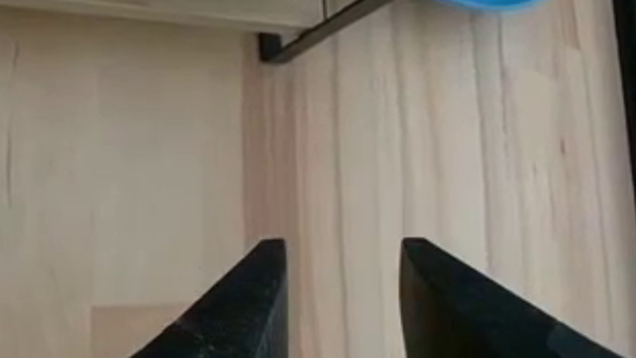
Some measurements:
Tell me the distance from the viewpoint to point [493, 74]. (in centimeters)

37.6 centimeters.

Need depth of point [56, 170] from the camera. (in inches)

9.8 inches.

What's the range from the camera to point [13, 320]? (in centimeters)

23.6 centimeters.

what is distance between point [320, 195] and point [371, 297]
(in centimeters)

5.5 centimeters.

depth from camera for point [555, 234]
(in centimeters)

38.7 centimeters.

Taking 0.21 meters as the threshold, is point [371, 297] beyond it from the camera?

Yes.

